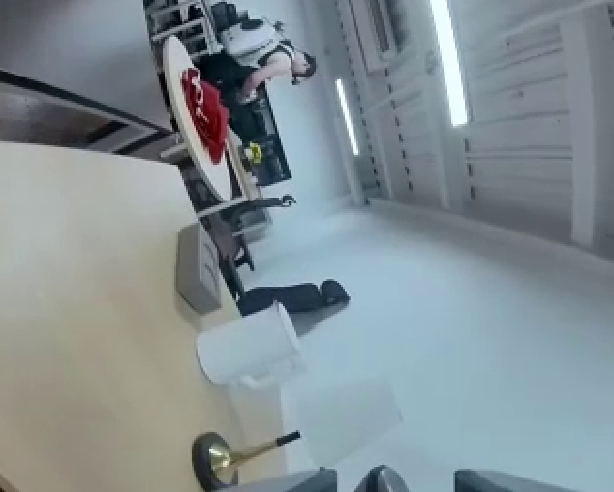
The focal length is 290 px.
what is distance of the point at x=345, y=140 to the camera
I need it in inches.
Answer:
225.0
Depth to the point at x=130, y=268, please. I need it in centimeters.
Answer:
61.5
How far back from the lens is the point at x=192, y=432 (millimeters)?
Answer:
535
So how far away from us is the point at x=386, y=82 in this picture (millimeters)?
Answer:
4598
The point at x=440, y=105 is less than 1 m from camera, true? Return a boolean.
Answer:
False
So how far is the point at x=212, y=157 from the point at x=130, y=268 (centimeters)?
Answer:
140.7
